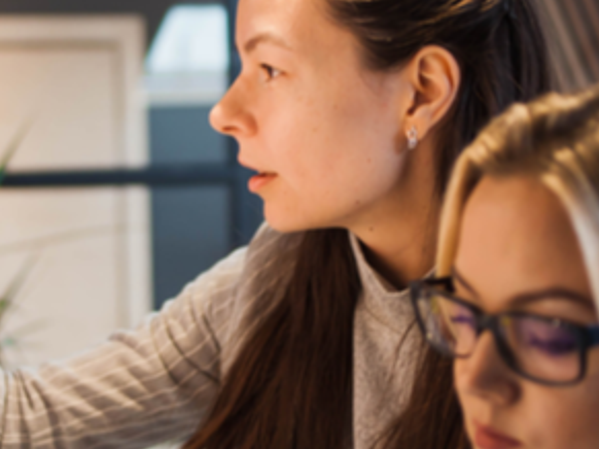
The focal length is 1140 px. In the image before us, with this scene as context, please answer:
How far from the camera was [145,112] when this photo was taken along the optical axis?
9.55ft

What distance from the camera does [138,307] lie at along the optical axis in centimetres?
290

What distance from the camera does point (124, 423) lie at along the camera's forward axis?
1287 mm

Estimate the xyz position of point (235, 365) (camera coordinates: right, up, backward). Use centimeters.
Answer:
(-7, -15, -125)

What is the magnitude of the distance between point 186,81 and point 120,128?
214 mm

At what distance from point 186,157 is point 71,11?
476mm

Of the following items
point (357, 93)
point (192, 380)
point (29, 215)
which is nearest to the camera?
point (357, 93)

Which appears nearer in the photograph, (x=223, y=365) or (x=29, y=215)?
(x=223, y=365)

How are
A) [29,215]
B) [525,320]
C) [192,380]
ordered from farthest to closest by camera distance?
[29,215]
[192,380]
[525,320]

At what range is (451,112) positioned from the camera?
1.16 m

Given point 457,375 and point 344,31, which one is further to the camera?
point 344,31

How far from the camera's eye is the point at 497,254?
2.22ft

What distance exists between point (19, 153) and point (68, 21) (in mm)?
361

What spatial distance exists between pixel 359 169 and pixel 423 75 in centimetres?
12

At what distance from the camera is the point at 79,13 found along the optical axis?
114 inches

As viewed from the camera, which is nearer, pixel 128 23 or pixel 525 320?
pixel 525 320

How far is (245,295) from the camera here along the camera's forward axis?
1.28 m

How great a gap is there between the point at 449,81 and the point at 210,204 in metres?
1.83

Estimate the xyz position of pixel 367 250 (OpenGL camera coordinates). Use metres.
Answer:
(0.07, -0.03, -1.21)

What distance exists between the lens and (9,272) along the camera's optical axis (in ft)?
9.14

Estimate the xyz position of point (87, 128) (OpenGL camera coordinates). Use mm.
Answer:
(-541, 244, -2871)

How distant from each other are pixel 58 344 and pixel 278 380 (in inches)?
67.0

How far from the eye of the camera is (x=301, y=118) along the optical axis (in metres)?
1.11
